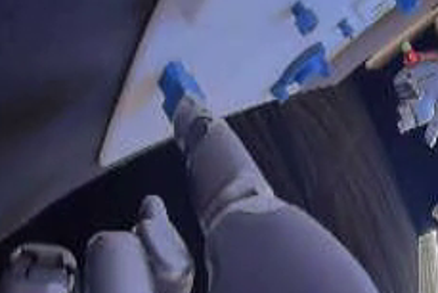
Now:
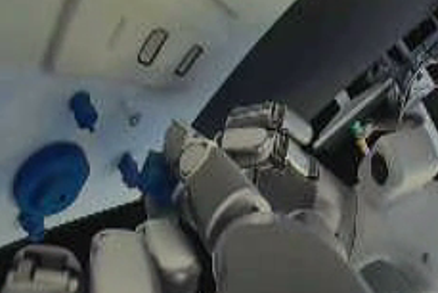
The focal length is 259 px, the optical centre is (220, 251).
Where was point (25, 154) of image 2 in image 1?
[310, 44]
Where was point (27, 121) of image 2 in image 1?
[326, 27]
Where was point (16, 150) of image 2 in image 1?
[311, 40]
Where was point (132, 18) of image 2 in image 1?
out of view
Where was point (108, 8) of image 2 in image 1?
out of view
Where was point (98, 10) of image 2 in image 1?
out of view
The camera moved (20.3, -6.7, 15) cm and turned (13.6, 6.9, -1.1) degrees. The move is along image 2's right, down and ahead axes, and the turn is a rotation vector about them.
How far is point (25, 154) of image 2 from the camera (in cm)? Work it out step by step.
Same point in image 1: (310, 44)
Lens distortion: too large to triangulate
Depth ≈ 14.2 cm
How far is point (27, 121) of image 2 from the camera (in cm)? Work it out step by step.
Same point in image 1: (326, 27)
Lens distortion: too large to triangulate
Depth ≈ 12.4 cm
